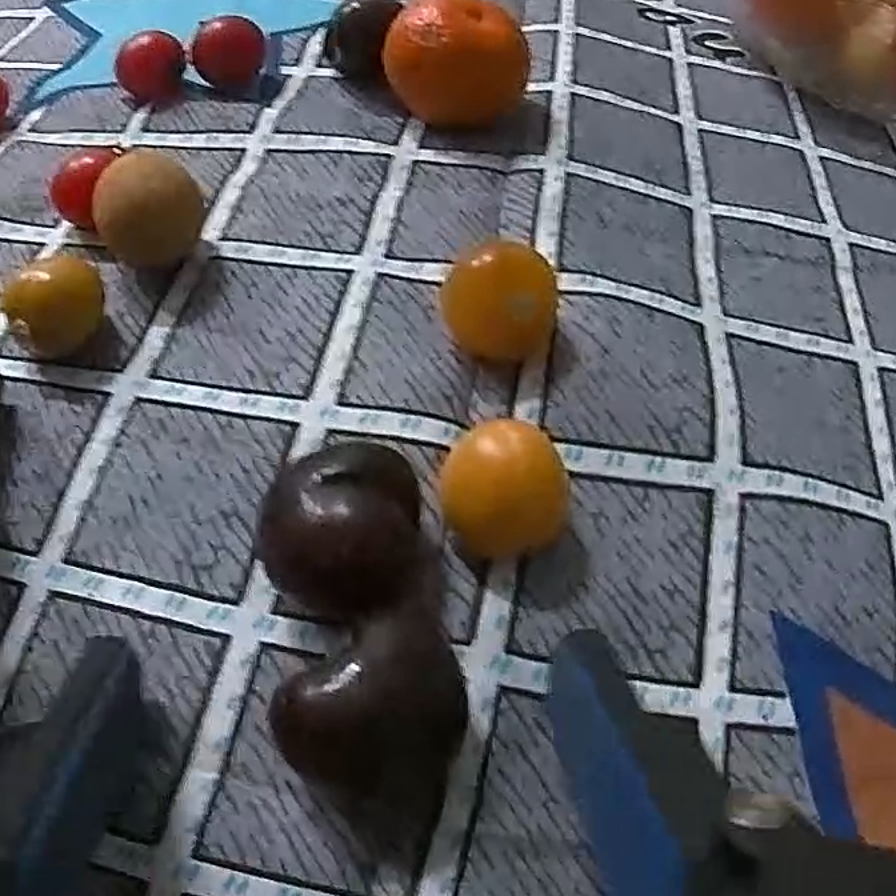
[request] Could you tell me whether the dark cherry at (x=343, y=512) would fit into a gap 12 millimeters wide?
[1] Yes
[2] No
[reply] 2
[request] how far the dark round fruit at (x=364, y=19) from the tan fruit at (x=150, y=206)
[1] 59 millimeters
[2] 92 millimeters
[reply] 2
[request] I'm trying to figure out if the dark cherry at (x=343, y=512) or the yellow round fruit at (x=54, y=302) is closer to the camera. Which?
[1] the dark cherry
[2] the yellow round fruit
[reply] 1
